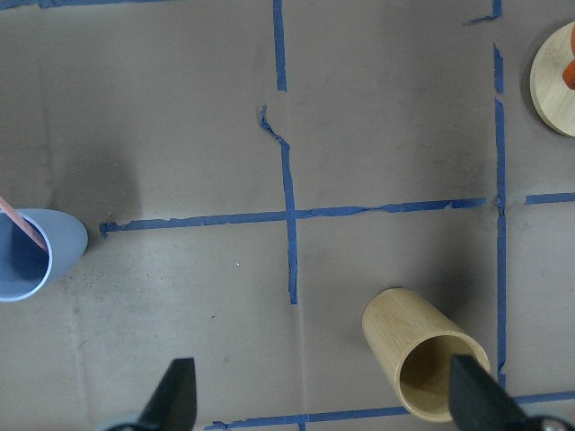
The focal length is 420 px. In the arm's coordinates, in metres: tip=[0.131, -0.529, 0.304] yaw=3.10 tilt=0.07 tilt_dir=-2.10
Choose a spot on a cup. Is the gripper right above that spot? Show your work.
Cup: pixel (30, 256)
Where the gripper would land: (293, 258)
Gap right in the picture ~ -0.271 m
Gap up in the picture ~ 0.012 m
Picture right, in the arm's axes = (cos(yaw), sin(yaw)) = (cos(3.10), sin(3.10)) = (-0.999, 0.042)
Picture up, in the arm's axes = (-sin(yaw), cos(yaw)) = (-0.042, -0.999)
Move = gap right * picture right + gap up * picture up = -0.271 * (-0.999, 0.042) + 0.012 * (-0.042, -0.999) = (0.270, -0.023) m
New position = tip + move = (0.131, -0.529) + (0.270, -0.023) = (0.401, -0.552) m
Length of the move = sqrt(0.270**2 + (-0.023)**2) = 0.271 m
Lined up (within 0.02 m)? 0.271 >= 0.02, so no
